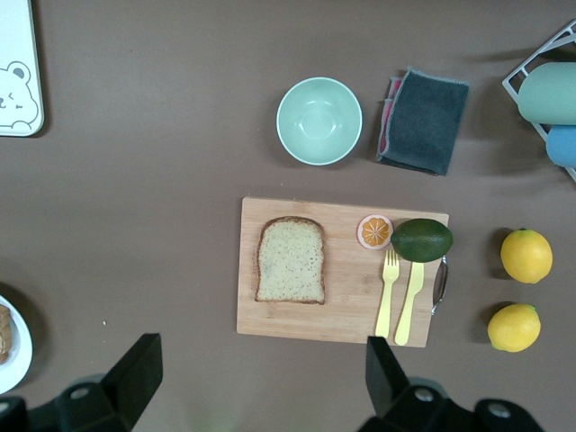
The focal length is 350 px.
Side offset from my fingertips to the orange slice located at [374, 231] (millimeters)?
150 millimeters to the right
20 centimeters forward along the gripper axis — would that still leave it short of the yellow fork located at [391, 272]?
yes
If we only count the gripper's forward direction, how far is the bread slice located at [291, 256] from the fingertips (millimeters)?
about 407 millimeters
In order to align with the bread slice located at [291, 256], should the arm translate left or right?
right
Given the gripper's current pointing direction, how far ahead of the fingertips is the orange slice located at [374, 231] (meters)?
about 0.39 meters
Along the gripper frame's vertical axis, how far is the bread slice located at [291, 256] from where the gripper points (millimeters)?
53 millimeters down
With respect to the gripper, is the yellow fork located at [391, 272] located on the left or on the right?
right
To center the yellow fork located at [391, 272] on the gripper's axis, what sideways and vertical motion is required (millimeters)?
178 millimeters to the right, 76 millimeters down
